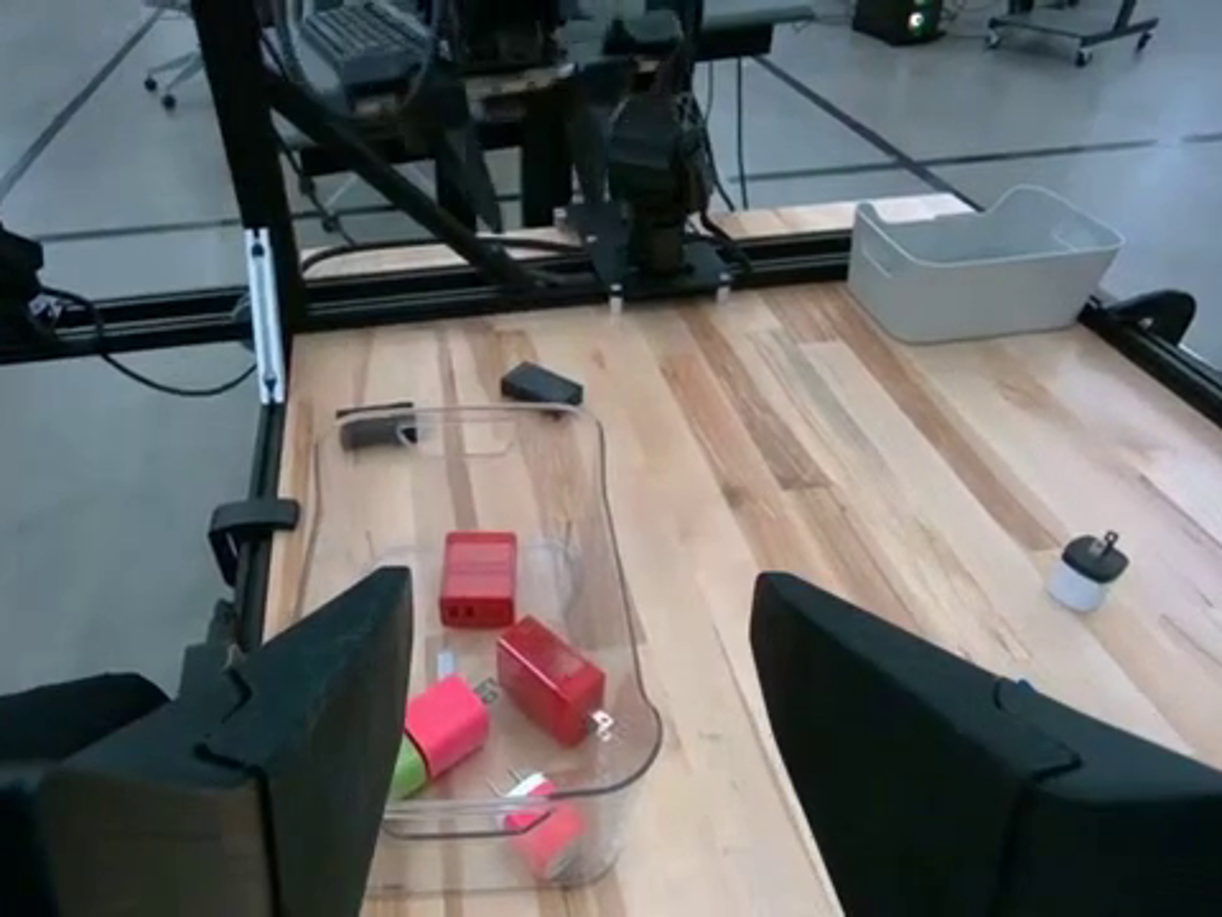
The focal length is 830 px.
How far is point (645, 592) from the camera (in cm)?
53.2
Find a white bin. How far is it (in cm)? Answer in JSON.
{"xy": [968, 276], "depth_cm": 69.6}
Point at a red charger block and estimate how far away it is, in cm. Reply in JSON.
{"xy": [482, 551], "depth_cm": 52.0}
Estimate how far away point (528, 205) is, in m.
1.20
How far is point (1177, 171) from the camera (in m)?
3.25
